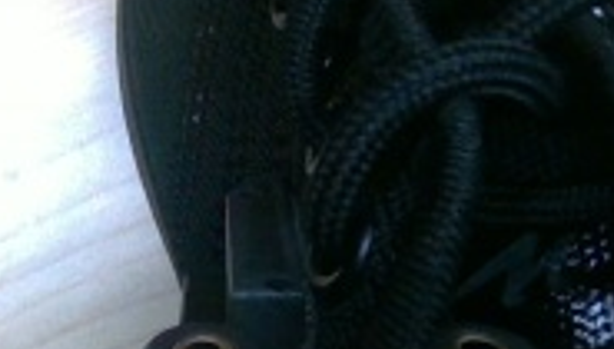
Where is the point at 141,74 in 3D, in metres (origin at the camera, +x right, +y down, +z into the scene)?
(-0.037, -0.022, 0.160)

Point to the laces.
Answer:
(459,64)

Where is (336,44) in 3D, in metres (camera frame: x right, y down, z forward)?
(0.004, -0.018, 0.102)

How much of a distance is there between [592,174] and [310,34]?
4.1 centimetres

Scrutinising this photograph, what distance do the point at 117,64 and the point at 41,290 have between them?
0.061m

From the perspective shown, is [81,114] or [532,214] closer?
[532,214]

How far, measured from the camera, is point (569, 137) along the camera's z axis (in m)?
0.094

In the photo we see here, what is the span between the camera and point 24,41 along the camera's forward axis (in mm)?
185

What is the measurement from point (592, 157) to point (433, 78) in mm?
25

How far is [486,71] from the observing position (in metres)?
0.087

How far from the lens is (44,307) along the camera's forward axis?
16.8cm

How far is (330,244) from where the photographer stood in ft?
0.287

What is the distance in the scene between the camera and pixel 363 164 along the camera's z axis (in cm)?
8.6

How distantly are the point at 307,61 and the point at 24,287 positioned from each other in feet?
0.349

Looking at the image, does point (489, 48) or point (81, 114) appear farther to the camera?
point (81, 114)

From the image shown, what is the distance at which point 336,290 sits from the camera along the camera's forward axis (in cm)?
8.6

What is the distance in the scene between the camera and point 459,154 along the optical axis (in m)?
0.084
